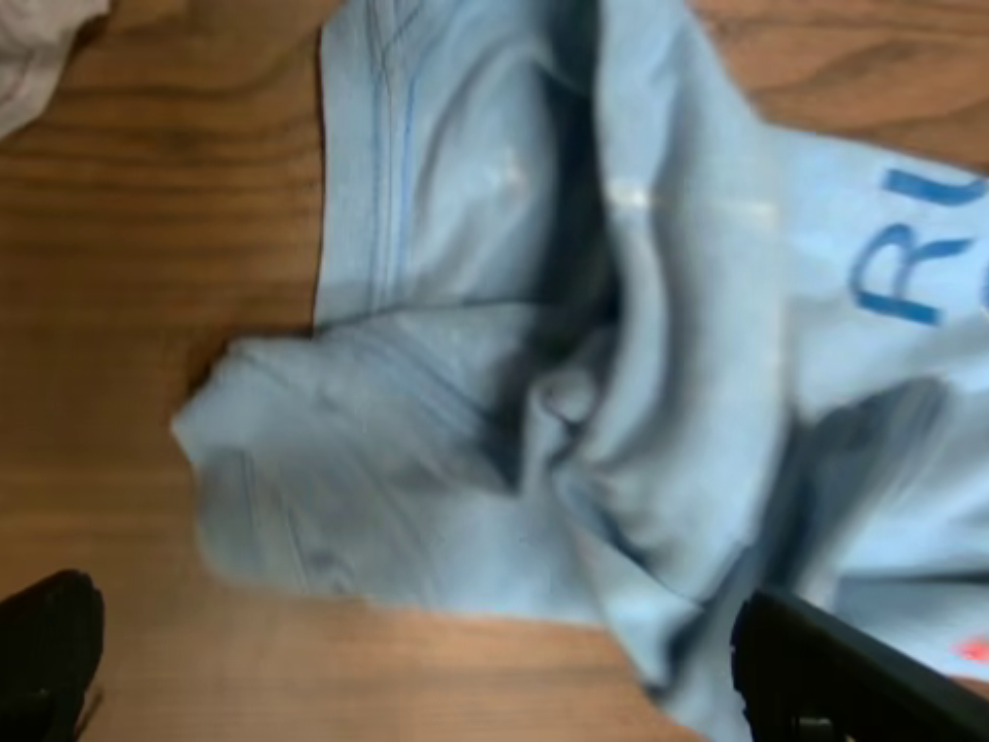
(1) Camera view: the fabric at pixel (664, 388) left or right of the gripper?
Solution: Right
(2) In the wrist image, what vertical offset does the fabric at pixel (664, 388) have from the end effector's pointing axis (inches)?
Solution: 0.4 inches up
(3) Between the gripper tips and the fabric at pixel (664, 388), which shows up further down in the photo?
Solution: The gripper tips
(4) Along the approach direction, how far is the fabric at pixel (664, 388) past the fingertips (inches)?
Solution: Approx. 2.0 inches
